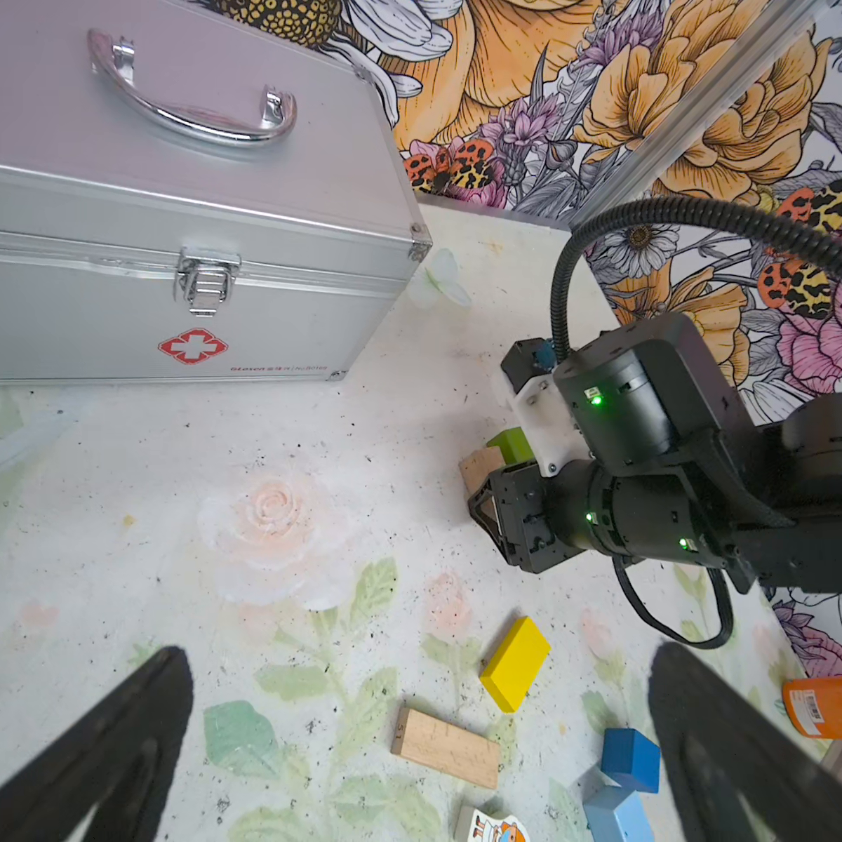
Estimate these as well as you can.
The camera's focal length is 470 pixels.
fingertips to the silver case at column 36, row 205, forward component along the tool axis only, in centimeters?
15.3 centimeters.
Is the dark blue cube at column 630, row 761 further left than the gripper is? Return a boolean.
False
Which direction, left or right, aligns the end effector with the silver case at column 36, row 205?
Left.
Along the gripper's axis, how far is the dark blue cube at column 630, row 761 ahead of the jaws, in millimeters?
144 millimeters.
